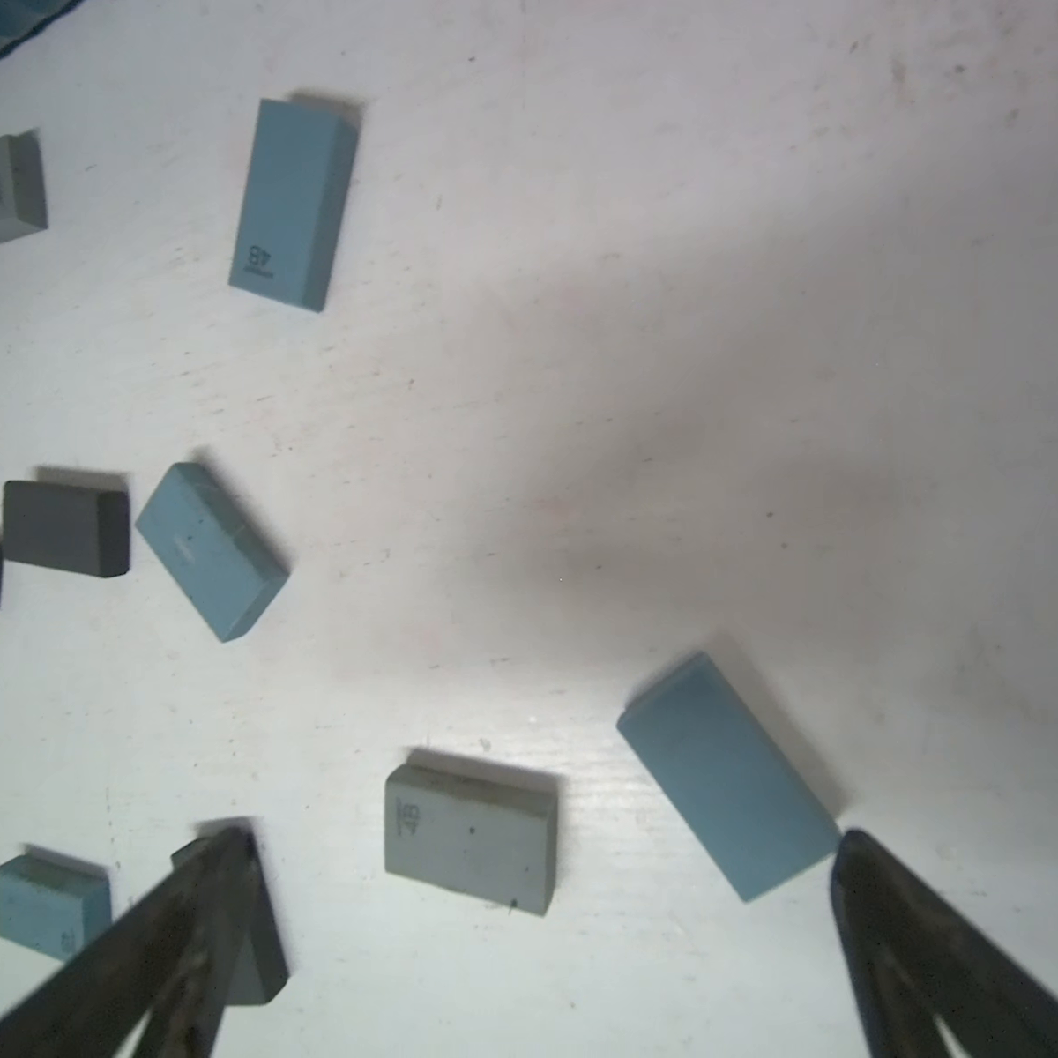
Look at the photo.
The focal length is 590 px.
- If the grey eraser seen at 470,831 stays put and the blue eraser seen at 723,773 is nudged so they separate, which way is the blue eraser seen at 723,773 nudged, left or right, as the camera sees it?
A: right
B: left
- A
- Facing the camera, which way do I nudge the grey eraser seen at 470,831 so it gets nearer the blue eraser seen at 723,773, my left or right?
A: left
B: right
- A
- If this image were a map with north pointing down, which of the grey eraser seen at 470,831 or the blue-grey eraser seen at 229,575 would lie further north?
A: the grey eraser
B: the blue-grey eraser
- A
- Suppose the blue-grey eraser seen at 229,575 gets nudged to the right in the picture; would it end up more centred?
A: no
B: yes
- B
